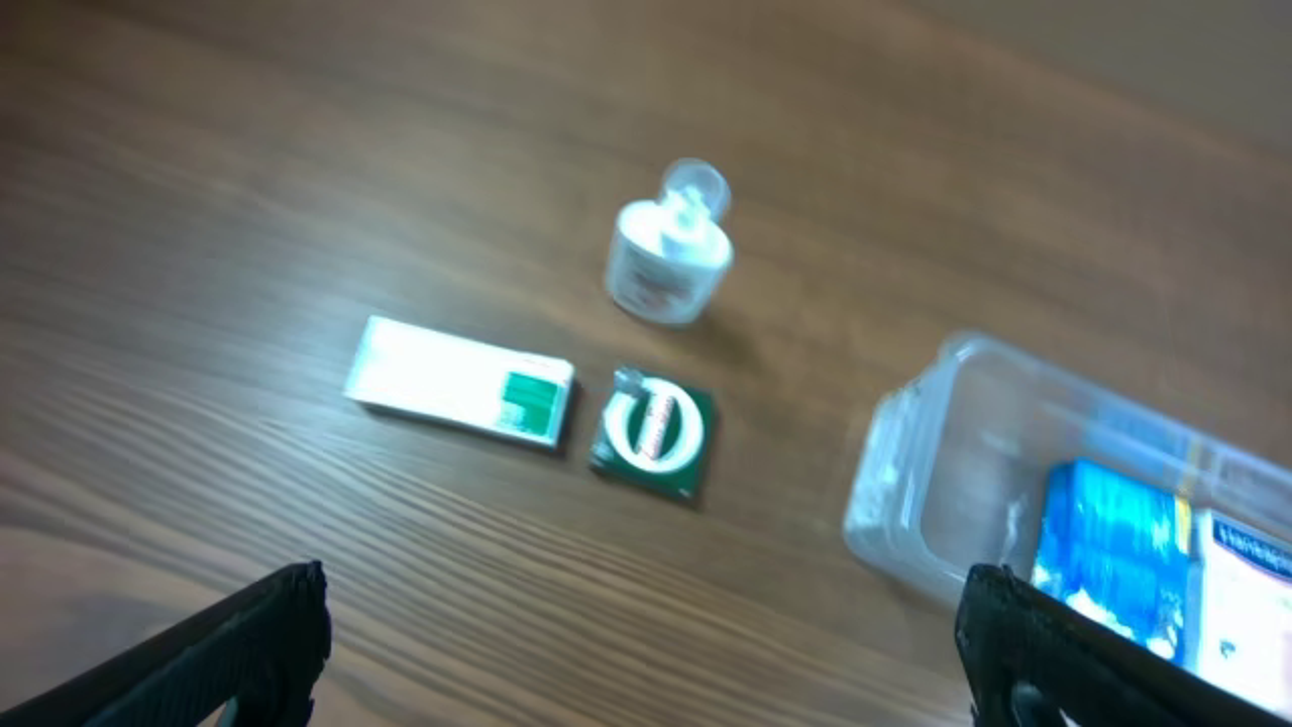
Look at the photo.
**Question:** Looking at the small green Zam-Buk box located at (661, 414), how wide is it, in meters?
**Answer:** ~0.065 meters.

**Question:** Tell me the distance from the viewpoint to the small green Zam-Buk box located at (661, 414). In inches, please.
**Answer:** ~15.5 inches.

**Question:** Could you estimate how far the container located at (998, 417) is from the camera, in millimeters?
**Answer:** ~453 millimeters.

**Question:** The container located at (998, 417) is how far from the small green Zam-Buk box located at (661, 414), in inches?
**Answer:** ~9.6 inches.

